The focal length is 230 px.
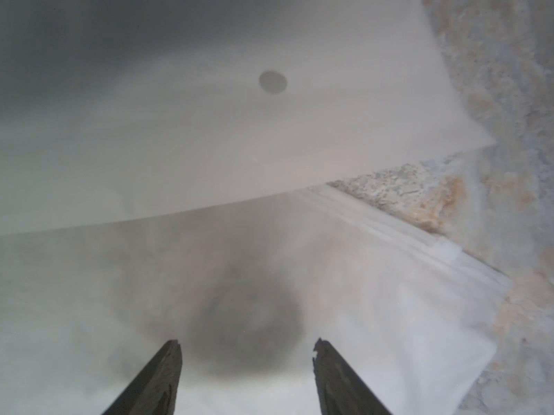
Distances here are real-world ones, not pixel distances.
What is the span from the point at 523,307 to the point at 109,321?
0.611 ft

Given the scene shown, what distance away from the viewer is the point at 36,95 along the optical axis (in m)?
0.082

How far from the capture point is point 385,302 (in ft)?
0.358

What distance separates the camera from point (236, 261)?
0.097 meters

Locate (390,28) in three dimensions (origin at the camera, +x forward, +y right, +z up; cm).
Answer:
(10.5, 4.5, 6.8)

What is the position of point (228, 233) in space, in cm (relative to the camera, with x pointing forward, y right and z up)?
(9.7, -2.1, -1.1)

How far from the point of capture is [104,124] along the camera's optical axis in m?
0.087

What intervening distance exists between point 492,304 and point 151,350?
15.5 centimetres

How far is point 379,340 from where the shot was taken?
0.109 metres

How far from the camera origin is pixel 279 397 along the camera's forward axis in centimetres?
10.2

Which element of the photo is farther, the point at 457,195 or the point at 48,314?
the point at 457,195

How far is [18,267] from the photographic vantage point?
0.083 meters

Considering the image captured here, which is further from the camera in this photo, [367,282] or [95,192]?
[367,282]

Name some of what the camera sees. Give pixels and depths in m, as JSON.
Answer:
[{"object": "flat frosted zip-top bag", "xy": [392, 287], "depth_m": 0.109}]

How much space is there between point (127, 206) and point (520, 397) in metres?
0.198

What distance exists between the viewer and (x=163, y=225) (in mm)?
92

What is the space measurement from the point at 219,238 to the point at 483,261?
118 mm
